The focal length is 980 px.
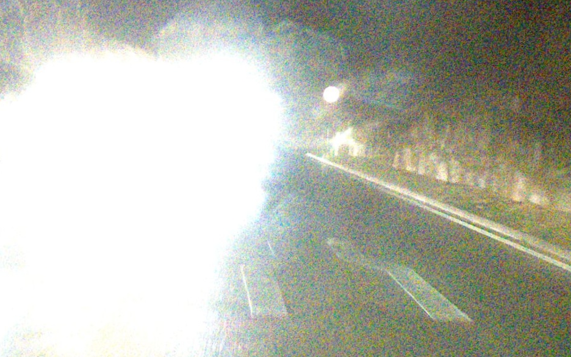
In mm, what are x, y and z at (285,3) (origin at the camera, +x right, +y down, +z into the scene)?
(-7, -6769, 39843)

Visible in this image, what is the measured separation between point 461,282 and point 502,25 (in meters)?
22.9

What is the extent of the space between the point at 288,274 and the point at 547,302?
8.46ft

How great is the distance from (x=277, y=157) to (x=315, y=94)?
9.56ft

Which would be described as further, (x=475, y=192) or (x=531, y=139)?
(x=475, y=192)

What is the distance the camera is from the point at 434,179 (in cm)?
2245

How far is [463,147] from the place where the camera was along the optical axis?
821 inches

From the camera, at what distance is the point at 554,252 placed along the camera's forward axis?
1182 cm

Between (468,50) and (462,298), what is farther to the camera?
(468,50)

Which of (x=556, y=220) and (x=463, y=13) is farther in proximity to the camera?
(x=463, y=13)

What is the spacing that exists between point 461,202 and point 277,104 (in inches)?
926

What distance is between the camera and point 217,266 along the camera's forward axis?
1067cm

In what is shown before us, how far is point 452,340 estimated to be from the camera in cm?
720

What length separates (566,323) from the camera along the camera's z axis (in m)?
7.89

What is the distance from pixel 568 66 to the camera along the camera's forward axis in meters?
25.2

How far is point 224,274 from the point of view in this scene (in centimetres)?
1007

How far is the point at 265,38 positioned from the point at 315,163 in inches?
209

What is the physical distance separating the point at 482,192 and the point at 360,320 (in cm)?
1095

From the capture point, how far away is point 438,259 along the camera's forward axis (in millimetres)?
11025

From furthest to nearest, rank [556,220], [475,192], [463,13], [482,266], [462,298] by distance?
[463,13] > [475,192] > [556,220] > [482,266] > [462,298]

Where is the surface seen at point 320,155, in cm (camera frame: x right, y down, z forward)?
(145, -89, 4044)

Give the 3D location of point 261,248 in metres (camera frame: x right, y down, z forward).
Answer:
(-0.29, 0.79, 11.92)

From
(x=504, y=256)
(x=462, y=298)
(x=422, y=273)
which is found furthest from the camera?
(x=504, y=256)
